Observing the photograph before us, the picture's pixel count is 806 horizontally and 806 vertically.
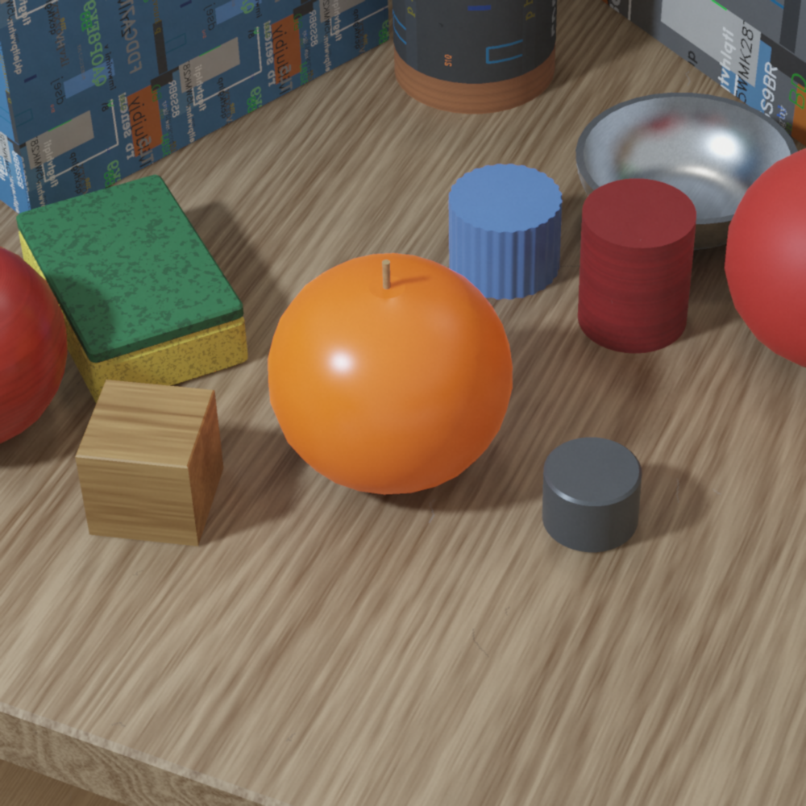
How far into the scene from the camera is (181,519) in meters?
0.67

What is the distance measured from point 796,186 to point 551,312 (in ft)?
0.36

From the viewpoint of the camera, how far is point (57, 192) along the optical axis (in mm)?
806

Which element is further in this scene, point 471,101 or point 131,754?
point 471,101

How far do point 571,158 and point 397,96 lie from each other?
0.275ft

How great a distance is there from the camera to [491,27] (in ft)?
2.71

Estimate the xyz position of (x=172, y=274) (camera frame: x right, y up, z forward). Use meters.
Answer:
(-0.082, 0.046, 0.739)

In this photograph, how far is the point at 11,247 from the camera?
0.80 m

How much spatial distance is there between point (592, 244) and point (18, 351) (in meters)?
0.20

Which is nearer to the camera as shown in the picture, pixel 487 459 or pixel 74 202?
pixel 487 459

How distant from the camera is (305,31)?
858 millimetres

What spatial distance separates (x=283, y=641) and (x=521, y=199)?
20.4 cm

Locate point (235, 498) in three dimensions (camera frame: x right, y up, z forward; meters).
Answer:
(-0.056, -0.032, 0.695)

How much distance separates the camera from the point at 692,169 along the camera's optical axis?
2.677 ft

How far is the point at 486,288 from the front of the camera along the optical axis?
766mm

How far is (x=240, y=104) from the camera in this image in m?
0.85

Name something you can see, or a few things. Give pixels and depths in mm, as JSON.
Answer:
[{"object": "sponge", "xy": [135, 286], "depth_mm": 735}]

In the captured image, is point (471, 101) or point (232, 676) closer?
point (232, 676)
